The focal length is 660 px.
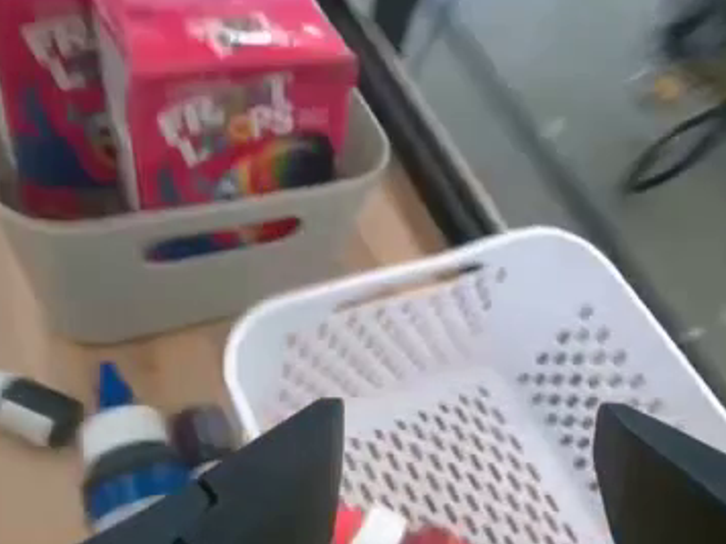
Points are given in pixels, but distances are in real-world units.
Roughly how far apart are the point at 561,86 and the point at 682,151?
0.436 m

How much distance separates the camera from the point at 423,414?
0.283 meters

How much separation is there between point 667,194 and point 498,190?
53.2cm

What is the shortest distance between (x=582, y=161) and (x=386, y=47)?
151.4cm

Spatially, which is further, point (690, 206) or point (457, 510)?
point (690, 206)

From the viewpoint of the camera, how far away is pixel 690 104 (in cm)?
203.9

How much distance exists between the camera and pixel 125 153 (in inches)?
8.70

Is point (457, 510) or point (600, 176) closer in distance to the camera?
point (457, 510)

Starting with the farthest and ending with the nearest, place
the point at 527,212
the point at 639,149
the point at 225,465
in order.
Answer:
the point at 639,149 → the point at 527,212 → the point at 225,465

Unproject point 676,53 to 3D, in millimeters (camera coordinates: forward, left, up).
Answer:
(2215, -1076, 748)

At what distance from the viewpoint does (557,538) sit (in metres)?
0.261

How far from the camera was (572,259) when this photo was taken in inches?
9.73

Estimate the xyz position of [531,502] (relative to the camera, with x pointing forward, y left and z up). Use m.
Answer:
(0.268, -0.071, -0.097)

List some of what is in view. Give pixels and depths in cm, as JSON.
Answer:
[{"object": "blue-capped bottle", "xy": [125, 449], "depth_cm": 22.0}, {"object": "white-tipped dropper bottle", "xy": [15, 400], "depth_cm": 23.7}, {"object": "pale bin", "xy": [192, 247], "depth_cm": 24.0}]

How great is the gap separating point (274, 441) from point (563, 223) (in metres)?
1.641

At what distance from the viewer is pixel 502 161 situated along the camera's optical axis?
172.6 centimetres

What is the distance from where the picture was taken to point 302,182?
25.2 centimetres

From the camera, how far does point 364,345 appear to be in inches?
9.86
